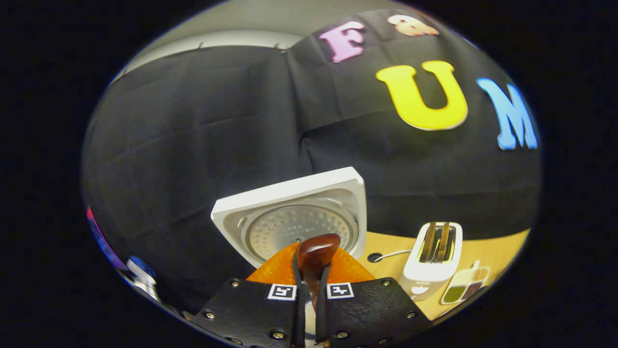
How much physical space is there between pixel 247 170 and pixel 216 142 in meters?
0.236

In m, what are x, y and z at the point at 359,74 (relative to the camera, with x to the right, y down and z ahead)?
(0.202, -0.477, 0.483)

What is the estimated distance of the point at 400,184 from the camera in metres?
0.532

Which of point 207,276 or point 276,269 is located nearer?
point 276,269

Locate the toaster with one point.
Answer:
(431,261)

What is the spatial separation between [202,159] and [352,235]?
2.421 feet

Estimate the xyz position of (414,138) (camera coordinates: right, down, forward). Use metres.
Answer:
(0.372, -0.154, 0.447)

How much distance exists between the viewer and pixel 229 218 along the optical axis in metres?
0.200

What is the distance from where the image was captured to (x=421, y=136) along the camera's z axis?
427 millimetres

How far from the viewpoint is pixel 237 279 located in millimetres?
67

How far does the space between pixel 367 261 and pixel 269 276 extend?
50.5 cm

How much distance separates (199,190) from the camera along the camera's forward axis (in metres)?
0.622

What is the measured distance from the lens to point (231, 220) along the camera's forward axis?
204mm

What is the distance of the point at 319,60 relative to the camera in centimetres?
56.2

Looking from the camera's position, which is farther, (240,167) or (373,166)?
(240,167)

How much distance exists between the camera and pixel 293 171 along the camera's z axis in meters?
0.786

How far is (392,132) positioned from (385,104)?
126 mm

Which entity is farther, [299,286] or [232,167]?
[232,167]
